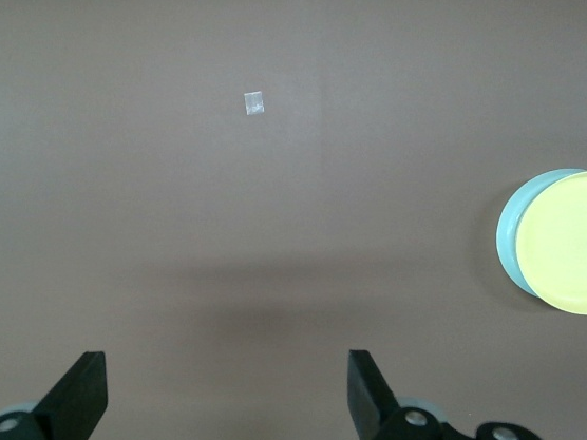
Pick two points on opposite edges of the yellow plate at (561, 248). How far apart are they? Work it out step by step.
Actual size ≈ 15.2 cm
Opposite edges: (551, 185), (551, 304)
Size in the image = 304 - 185 = 119 px
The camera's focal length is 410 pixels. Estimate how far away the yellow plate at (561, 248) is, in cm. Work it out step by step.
Distance = focal length × actual size / size in the image = 410 × 15.2 / 119 = 52.4 cm
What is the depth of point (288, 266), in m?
0.581
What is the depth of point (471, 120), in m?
0.542
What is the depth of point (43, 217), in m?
0.606
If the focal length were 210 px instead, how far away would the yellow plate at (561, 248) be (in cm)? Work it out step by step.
Distance = focal length × actual size / size in the image = 210 × 15.2 / 119 = 26.8 cm
